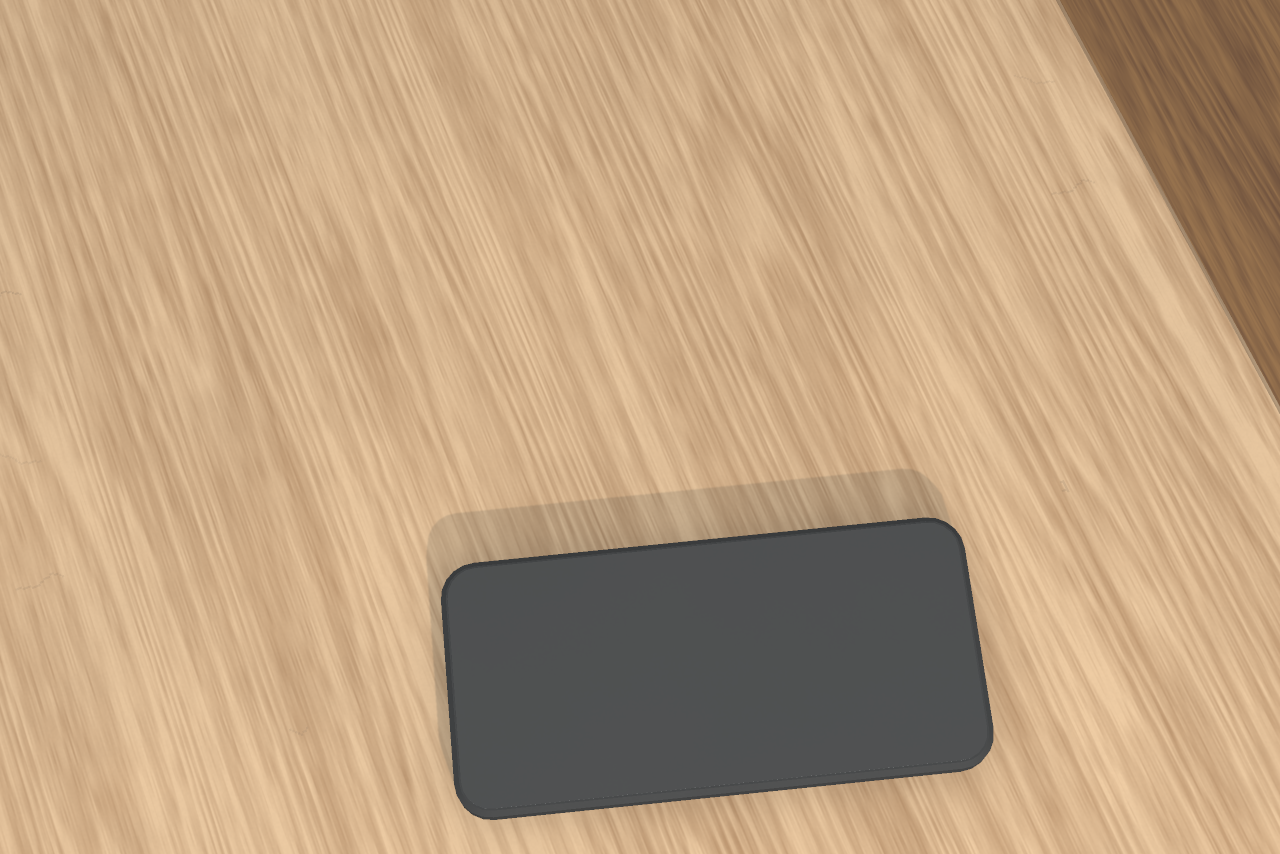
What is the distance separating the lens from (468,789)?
53.2 centimetres

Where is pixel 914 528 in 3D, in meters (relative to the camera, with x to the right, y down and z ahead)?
(0.075, 0.028, 0.554)

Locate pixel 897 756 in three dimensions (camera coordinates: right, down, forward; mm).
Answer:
(68, 87, 534)

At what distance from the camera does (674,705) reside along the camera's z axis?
53.9 centimetres

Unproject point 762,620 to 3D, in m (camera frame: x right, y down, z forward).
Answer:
(0.033, 0.052, 0.546)

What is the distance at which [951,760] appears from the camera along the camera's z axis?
0.533 meters

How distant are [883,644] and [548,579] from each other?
0.092 metres

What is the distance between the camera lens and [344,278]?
0.589m

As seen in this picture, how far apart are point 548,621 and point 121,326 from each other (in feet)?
0.504

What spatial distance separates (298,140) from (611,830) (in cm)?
22.4

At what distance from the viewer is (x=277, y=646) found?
553 millimetres

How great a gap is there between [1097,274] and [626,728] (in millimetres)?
190

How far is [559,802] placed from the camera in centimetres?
53.1

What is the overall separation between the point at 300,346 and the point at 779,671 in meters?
0.166

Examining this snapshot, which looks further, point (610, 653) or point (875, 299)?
point (875, 299)

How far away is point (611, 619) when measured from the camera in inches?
21.51

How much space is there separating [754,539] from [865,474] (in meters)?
0.039

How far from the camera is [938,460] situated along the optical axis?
1.867 ft

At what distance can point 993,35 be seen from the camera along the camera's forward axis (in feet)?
2.010
